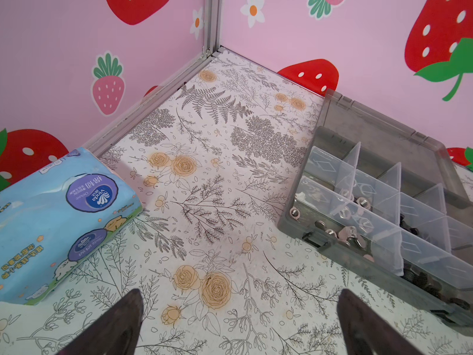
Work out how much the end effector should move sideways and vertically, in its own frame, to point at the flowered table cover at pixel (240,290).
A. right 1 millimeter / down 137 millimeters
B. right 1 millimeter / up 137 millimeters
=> A
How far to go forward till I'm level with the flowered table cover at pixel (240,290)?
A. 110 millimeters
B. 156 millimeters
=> A
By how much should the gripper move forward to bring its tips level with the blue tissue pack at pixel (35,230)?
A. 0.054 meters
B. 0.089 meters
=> B
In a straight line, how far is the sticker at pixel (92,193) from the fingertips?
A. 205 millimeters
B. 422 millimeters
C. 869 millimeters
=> A
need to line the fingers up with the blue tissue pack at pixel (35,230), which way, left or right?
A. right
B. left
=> B
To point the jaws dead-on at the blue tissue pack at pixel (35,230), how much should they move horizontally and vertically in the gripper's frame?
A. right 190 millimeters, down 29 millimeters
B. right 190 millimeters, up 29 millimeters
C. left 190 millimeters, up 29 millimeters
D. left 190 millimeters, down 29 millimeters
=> D
